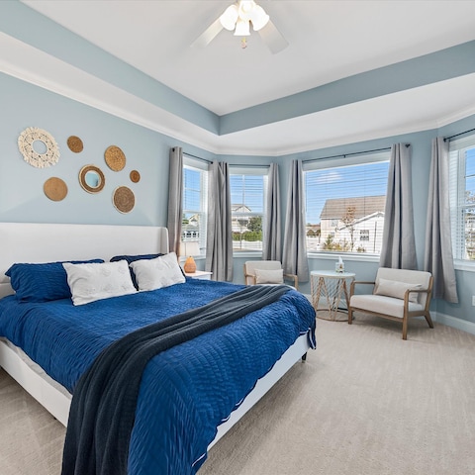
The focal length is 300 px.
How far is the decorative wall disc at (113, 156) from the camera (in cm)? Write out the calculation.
Opposite edges: (115, 145), (115, 171)
True span ≈ 33.2 cm
Apparent span = 171 - 145 = 26 px
Distance from the camera = focal length × true span / apparent span = 300 × 33.2 / 26 = 383.1 cm
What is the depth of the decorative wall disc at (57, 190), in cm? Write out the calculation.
Opposite edges: (43, 189), (68, 189)
True span ≈ 26.5 cm
Apparent span = 68 - 43 = 25 px
Distance from the camera = focal length × true span / apparent span = 300 × 26.5 / 25 = 318.0 cm
